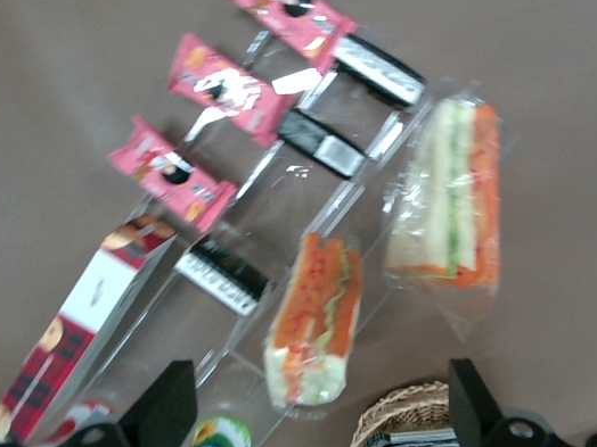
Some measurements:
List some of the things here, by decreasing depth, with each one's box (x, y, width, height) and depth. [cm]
- pink snack packet: [108, 116, 129, 116], 42.3 cm
- pink snack packet: [167, 33, 126, 115], 41.2 cm
- wrapped sandwich: [385, 97, 114, 191], 27.6 cm
- wrapped sandwich: [264, 233, 98, 174], 26.5 cm

